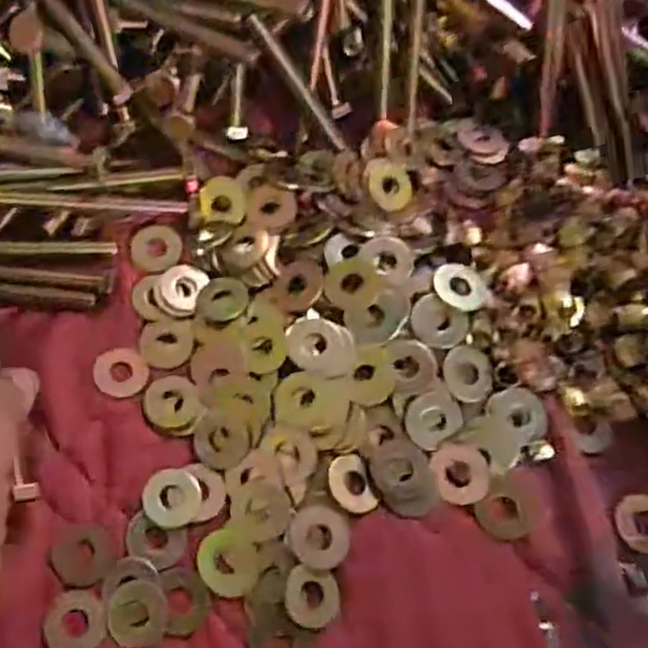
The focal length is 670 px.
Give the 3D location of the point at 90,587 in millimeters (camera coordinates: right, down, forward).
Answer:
(-94, 107, 256)

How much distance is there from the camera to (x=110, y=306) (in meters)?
0.30

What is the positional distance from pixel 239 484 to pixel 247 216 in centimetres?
13.0

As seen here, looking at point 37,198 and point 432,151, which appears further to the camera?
point 432,151

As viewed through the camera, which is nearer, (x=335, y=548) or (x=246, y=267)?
(x=335, y=548)

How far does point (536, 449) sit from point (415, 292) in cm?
8.4

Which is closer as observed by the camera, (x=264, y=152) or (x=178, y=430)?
(x=178, y=430)

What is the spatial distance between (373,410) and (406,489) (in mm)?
35

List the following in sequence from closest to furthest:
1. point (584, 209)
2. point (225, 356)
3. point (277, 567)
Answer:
point (277, 567) < point (225, 356) < point (584, 209)

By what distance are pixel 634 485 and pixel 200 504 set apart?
0.19 metres

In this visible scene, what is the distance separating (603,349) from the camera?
1.086 feet

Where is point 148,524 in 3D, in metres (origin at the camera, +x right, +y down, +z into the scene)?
(-0.073, 0.084, 0.268)

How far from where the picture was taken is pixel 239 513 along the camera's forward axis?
0.911 feet

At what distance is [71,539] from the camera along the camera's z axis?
0.850 ft

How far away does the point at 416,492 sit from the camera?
29.6cm

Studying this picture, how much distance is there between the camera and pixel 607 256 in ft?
1.10

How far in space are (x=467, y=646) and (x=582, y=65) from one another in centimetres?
28.0

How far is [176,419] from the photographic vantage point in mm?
289

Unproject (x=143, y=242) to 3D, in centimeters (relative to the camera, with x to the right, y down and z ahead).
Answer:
(-9.0, -4.0, 32.3)

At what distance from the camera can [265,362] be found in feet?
0.98

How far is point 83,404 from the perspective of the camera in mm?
281

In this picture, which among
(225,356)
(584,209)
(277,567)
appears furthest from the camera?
(584,209)

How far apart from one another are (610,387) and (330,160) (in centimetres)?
16.3
